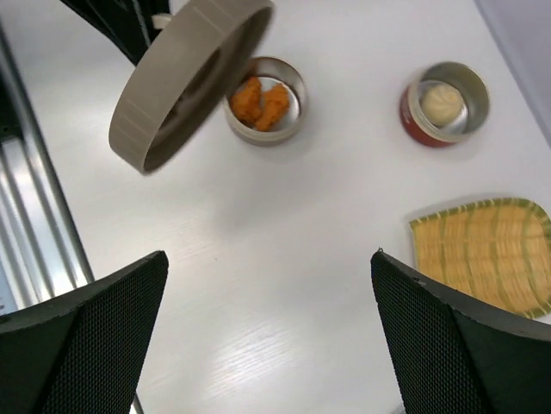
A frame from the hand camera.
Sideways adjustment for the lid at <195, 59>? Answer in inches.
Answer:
left by 1.2in
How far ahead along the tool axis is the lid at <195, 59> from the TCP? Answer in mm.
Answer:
60mm
